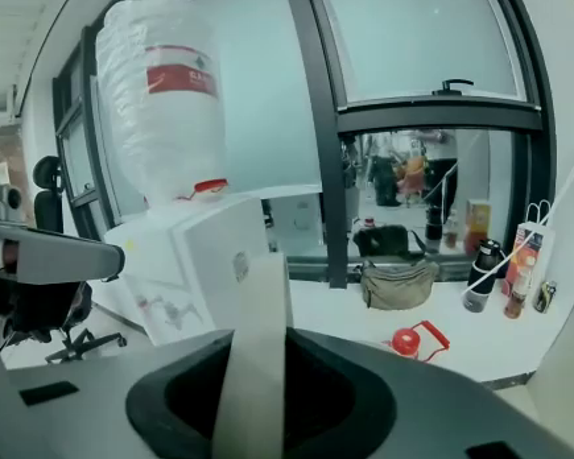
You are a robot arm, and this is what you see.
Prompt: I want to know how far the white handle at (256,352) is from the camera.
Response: 3.1 inches

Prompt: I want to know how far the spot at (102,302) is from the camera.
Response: 39.7 inches

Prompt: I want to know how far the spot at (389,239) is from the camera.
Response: 37.6 inches

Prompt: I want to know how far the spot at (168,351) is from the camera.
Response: 2.5 inches

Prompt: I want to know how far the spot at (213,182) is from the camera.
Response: 15.7 inches

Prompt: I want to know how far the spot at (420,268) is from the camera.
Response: 24.3 inches

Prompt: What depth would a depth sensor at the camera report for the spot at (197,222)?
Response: 11.6 inches

